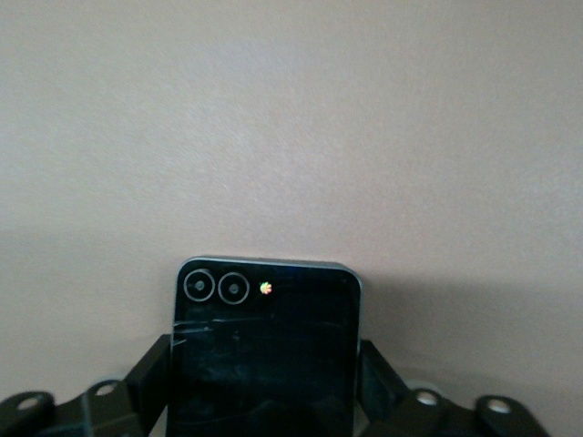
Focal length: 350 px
Q: Checking: how far is the point at (550, 61) from my camera right now?
A: 14 centimetres
Q: What distance is the point at (148, 165) from the camera at?
A: 15 centimetres
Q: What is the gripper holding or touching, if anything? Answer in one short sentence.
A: The gripper is holding a black smartphone between its two fingers.
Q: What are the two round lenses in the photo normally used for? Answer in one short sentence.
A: They are normally used for taking photos and videos.
Q: What's the distance to the black phone at pixel (262, 350) from the camera position?
A: 13 centimetres
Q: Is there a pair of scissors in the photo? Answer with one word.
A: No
